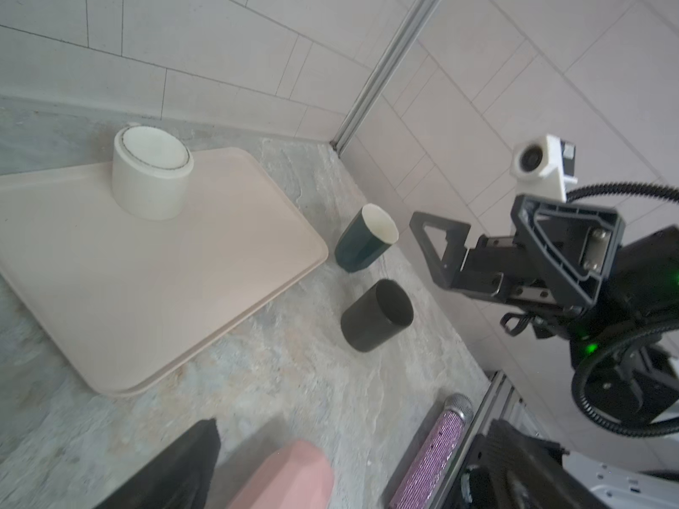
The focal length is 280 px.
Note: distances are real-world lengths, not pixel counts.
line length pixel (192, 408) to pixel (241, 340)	8.8 cm
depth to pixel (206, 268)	40.0 cm
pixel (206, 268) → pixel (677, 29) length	78.2 cm
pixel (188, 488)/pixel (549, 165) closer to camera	pixel (188, 488)
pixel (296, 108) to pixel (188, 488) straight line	72.0 cm
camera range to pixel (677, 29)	42.7 cm
